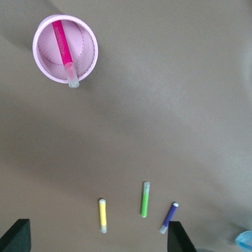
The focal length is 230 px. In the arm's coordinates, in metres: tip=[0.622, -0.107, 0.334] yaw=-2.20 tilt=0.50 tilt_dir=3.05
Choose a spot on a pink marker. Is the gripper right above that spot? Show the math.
Pink marker: at (62, 42)
Where the gripper would land: (60, 96)
Gap right in the picture ≈ 0.011 m
Gap up in the picture ≈ 0.099 m
Picture right, in the arm's axes = (cos(yaw), sin(yaw)) = (cos(-2.20), sin(-2.20)) = (-0.589, -0.808)
Picture up, in the arm's axes = (-sin(yaw), cos(yaw)) = (0.808, -0.589)
Move = gap right * picture right + gap up * picture up = 0.011 * (-0.589, -0.808) + 0.099 * (0.808, -0.589) = (0.074, -0.067) m
Goal = tip + move = (0.622, -0.107) + (0.074, -0.067) = (0.696, -0.174) m
Length of the move = sqrt(0.074^2 + (-0.067)^2) = 0.100 m
Lined up (within 0.02 m)? 0.100 >= 0.02, so no
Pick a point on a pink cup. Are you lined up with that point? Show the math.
Pink cup: at (40, 63)
Where the gripper would land: (60, 96)
Gap right in the picture ≈ -0.025 m
Gap up in the picture ≈ 0.077 m
Picture right, in the arm's axes = (cos(yaw), sin(yaw)) = (cos(-2.20), sin(-2.20)) = (-0.589, -0.808)
Picture up, in the arm's axes = (-sin(yaw), cos(yaw)) = (0.808, -0.589)
Move = gap right * picture right + gap up * picture up = -0.025 * (-0.589, -0.808) + 0.077 * (0.808, -0.589) = (0.077, -0.025) m
Goal = tip + move = (0.622, -0.107) + (0.077, -0.025) = (0.699, -0.132) m
Length of the move = sqrt(0.077^2 + (-0.025)^2) = 0.081 m
Lined up (within 0.02 m)? 0.081 >= 0.02, so no
